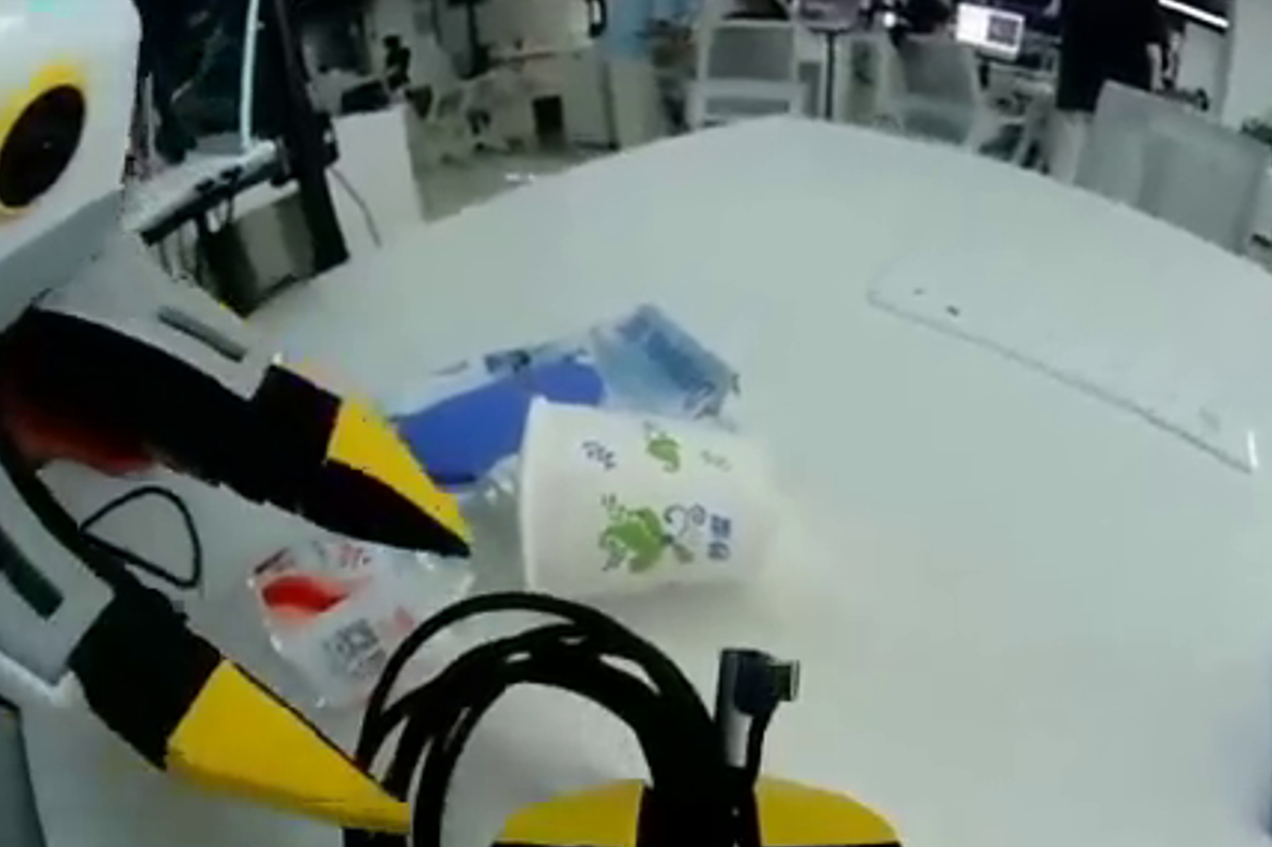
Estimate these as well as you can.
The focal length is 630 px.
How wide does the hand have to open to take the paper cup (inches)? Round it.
3 inches.
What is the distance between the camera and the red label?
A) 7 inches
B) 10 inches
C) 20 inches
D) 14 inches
A)
